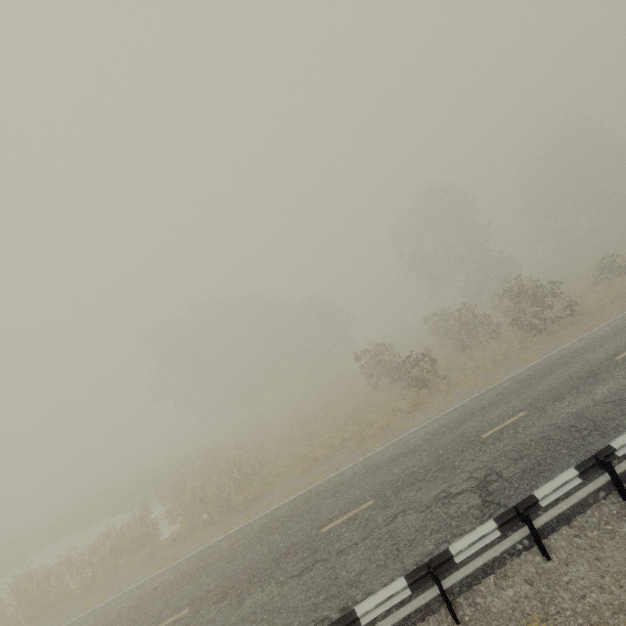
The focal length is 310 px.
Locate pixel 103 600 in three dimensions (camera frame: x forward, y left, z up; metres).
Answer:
(11.83, 7.93, -10.85)

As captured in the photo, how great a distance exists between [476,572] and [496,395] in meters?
8.41

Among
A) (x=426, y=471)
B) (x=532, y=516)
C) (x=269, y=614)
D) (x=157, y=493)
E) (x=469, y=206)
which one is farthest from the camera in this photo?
(x=469, y=206)

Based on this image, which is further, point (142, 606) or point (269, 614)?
point (142, 606)

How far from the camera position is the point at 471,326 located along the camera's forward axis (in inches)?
870

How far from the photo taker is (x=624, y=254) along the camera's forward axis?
3070cm

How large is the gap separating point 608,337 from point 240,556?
54.6 ft

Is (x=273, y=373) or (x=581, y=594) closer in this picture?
(x=581, y=594)

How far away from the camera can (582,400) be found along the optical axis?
9.62 metres

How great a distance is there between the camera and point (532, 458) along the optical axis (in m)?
8.17

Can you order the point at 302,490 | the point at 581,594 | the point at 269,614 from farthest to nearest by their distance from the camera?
the point at 302,490 → the point at 269,614 → the point at 581,594

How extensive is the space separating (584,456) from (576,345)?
29.2 ft

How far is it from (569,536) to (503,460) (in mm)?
2715

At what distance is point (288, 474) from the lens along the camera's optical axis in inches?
615

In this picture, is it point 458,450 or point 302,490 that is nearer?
point 458,450

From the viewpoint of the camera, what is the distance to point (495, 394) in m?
13.1

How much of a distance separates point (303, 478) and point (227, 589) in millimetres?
6067

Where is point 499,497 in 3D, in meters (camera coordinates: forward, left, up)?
(7.41, -4.41, -4.37)
